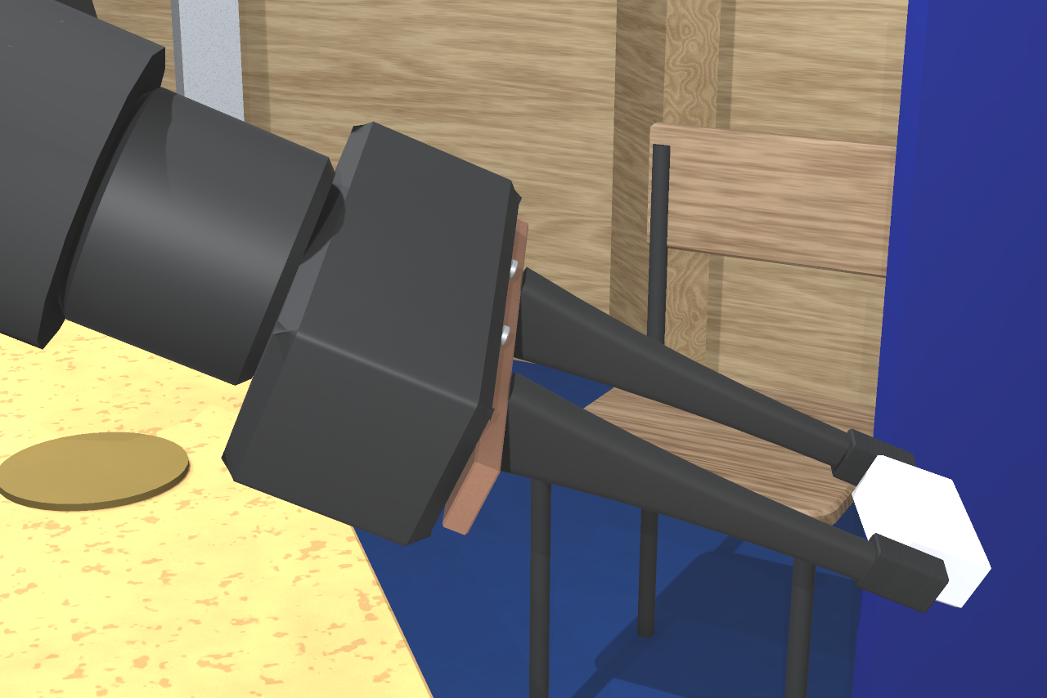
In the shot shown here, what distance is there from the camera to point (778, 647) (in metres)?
2.577

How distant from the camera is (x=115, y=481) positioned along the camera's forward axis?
0.823 meters

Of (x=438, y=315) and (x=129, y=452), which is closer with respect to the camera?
(x=438, y=315)

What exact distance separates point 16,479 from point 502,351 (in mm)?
524

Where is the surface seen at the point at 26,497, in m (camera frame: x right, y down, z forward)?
(-0.253, 0.075, 0.803)

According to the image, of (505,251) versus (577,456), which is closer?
(577,456)

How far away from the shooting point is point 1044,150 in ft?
6.284

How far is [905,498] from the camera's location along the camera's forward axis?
0.403 metres

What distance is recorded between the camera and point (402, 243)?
0.373 m

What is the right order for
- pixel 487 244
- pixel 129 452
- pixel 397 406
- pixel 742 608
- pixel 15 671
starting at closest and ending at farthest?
pixel 397 406 < pixel 487 244 < pixel 15 671 < pixel 129 452 < pixel 742 608

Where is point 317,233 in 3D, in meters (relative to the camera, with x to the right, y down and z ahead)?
(-0.048, -0.027, 0.366)

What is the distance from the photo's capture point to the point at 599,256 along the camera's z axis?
3760 mm

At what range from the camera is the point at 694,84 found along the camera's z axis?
10.992 ft

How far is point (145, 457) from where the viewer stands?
0.855m

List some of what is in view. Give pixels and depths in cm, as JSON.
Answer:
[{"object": "coaster", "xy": [92, 471], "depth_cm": 83.6}]

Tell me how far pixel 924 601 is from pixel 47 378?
2.367 feet

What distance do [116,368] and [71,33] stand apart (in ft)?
2.231

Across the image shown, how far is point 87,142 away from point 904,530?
0.216m
